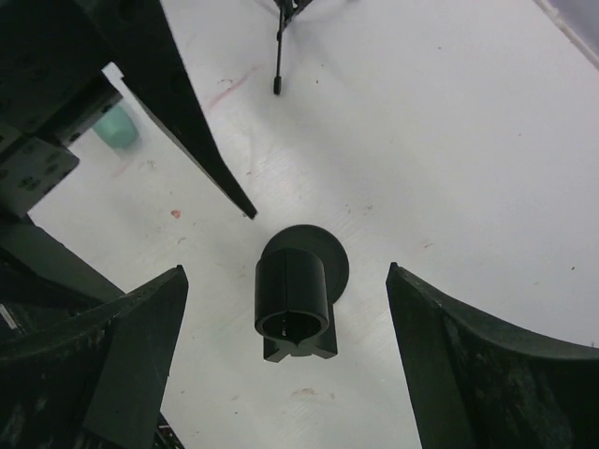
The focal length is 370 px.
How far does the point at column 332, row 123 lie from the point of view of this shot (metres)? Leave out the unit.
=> 0.474
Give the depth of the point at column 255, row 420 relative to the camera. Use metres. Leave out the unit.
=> 0.441
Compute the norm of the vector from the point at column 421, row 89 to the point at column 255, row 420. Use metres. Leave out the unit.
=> 0.465
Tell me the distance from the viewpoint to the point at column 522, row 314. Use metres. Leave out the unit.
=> 0.440
